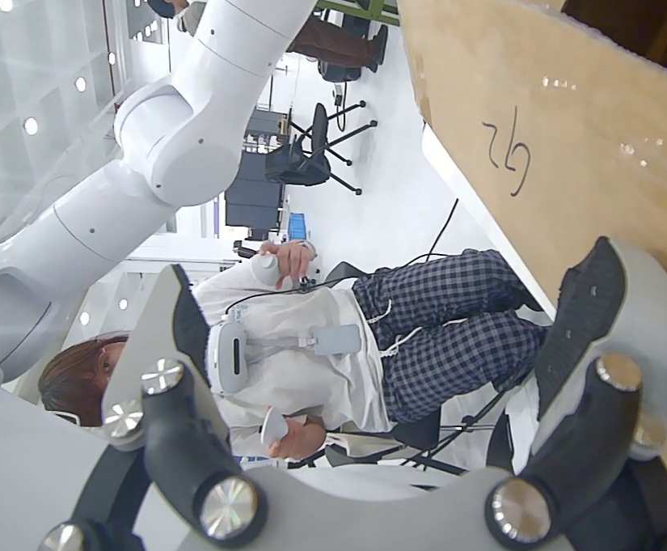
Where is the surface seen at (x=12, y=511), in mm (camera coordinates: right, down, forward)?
(-212, 156, 276)

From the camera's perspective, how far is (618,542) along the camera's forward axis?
0.07m

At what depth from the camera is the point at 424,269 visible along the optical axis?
35.93 inches

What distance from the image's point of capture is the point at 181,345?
0.329 feet

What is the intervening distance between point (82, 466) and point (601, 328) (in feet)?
1.25

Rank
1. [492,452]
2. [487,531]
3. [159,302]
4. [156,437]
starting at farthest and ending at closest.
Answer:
[492,452] → [159,302] → [156,437] → [487,531]

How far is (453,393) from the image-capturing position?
32.85 inches

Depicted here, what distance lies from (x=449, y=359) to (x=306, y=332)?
342mm

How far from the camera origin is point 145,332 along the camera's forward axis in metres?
0.10

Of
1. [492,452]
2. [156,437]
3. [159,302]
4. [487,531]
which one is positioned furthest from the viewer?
[492,452]

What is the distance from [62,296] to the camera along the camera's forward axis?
0.47m

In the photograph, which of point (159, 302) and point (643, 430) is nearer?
point (643, 430)

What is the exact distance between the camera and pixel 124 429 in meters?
0.08

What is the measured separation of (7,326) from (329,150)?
3146 mm

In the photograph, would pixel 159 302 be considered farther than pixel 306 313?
No

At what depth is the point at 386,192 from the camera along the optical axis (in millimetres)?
2598

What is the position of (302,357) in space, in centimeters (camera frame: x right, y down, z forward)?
(-7.7, 19.0, 93.2)

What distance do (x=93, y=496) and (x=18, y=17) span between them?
6126 millimetres

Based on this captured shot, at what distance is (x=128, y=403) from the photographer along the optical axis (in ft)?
0.29

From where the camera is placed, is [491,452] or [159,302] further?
[491,452]

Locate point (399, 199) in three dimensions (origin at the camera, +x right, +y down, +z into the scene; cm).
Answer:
(38.9, -46.8, 237.6)

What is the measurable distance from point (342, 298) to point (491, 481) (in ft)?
3.16

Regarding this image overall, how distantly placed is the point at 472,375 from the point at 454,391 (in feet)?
0.24
